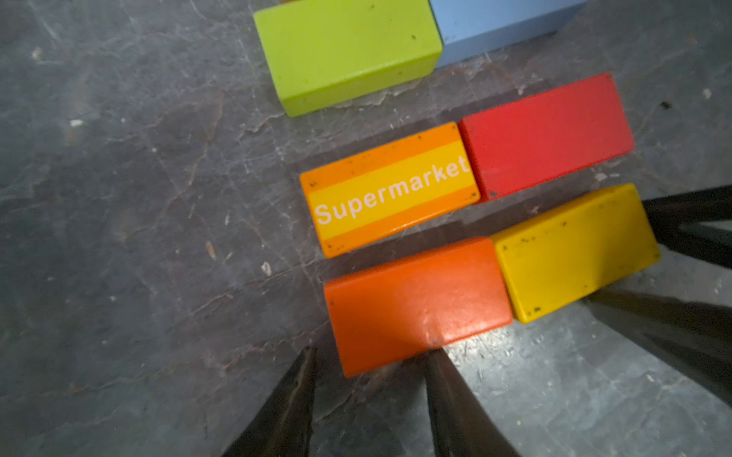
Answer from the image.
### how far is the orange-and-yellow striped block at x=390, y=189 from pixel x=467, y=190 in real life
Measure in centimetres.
Roughly 2.7 cm.

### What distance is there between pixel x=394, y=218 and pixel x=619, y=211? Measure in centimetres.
Roughly 8.6 cm.

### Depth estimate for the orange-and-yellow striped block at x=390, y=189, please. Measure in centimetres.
Roughly 8.8 cm.

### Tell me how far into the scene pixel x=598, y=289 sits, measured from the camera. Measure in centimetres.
Roughly 10.0 cm.

